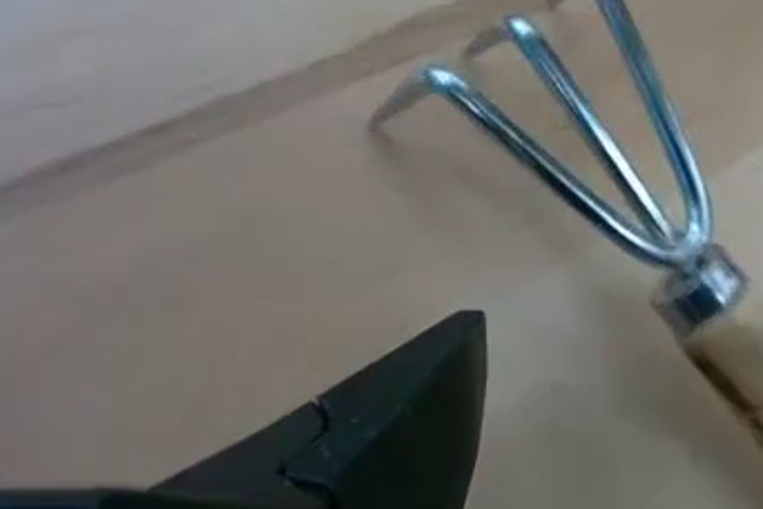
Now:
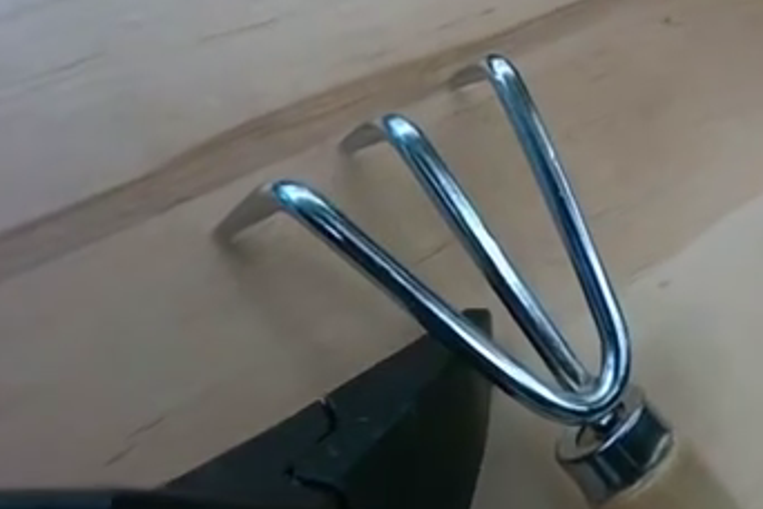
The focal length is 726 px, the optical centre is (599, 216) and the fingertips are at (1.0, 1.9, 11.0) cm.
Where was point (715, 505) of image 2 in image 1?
out of view
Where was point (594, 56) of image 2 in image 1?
out of view
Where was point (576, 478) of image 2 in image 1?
[666, 319]
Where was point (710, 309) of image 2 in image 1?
out of view
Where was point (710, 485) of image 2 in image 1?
out of view
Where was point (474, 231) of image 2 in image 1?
[585, 117]
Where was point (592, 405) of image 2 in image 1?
[680, 257]
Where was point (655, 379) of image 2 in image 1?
[736, 245]
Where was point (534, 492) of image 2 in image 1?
[634, 333]
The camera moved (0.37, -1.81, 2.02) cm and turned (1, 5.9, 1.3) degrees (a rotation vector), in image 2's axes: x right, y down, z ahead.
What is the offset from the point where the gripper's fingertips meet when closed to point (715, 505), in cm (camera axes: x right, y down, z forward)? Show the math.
Same point in image 1: out of view, so can't triangulate
Depth by eye ≈ 9.9 cm
Right of the camera = (x − centre x) × depth ÷ focal length = (715 − 599) × 9.9 ÷ 726 = 1.6 cm
Down from the camera = (y − centre y) × depth ÷ focal length = (505 − 216) × 9.9 ÷ 726 = 3.9 cm
Offset = (right, down, depth) − fingertips = (1.6, 3.9, 9.9) − (1.0, 1.9, 11.0) = (0.6, 2.0, -1.1) cm
Is that point where the fingertips would close? maybe
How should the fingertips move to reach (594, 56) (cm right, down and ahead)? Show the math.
Same point in image 1: out of view, so can't triangulate
Depth by eye ≈ 12.4 cm
Right of the camera = (x − centre x) × depth ÷ focal length = (594 − 599) × 12.4 ÷ 726 = -0.1 cm
Down from the camera = (y − centre y) × depth ÷ focal length = (56 − 216) × 12.4 ÷ 726 = -2.7 cm
Offset = (right, down, depth) − fingertips = (-0.1, -2.7, 12.4) − (1.0, 1.9, 11.0) = (-1.1, -4.6, 1.4) cm
Is that point where the fingertips would close? no
